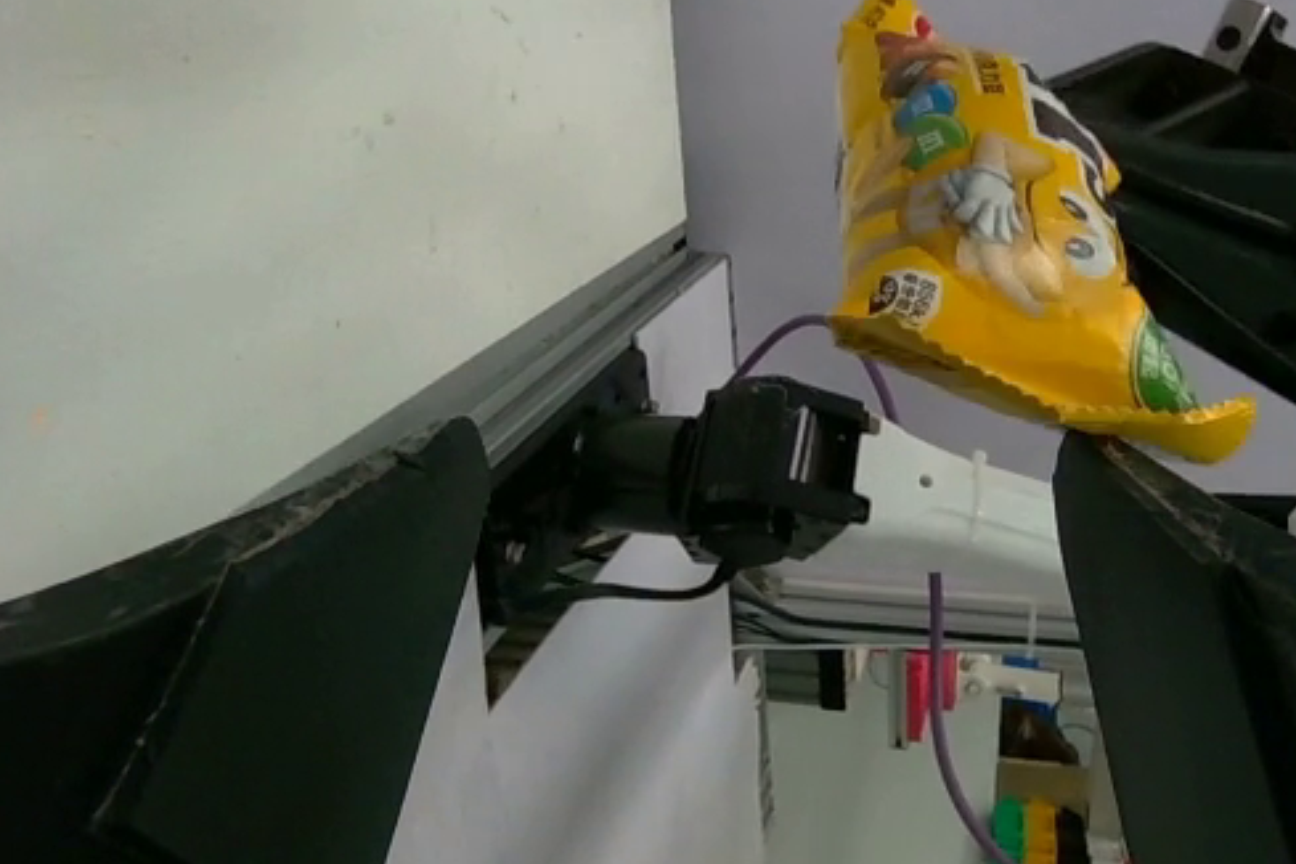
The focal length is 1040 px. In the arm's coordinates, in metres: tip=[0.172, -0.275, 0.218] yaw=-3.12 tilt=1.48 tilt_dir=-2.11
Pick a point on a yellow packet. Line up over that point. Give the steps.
Yellow packet: pixel (989, 284)
Going straight down, the gripper lands at: (764, 445)
Error right in the image: about -0.007 m, after correcting for the viewing angle (in raw pixels, the point is right of the landing spot)
Error up in the image: about 0.021 m
Image right, in the arm's axes = (cos(yaw), sin(yaw)) = (cos(-3.12), sin(-3.12)) = (-1.000, -0.022)
Image up, in the arm's axes = (-sin(yaw), cos(yaw)) = (0.022, -1.000)
Move = error right * image right + error up * image up = -0.007 * (-1.000, -0.022) + 0.021 * (0.022, -1.000) = (0.007, -0.021) m
Goal = tip + move = (0.172, -0.275) + (0.007, -0.021) = (0.179, -0.296) m
Distance to move = sqrt(0.007^2 + (-0.021)^2) = 0.022 m
Lined up already (within 0.02 m)? 0.022 >= 0.02, so no
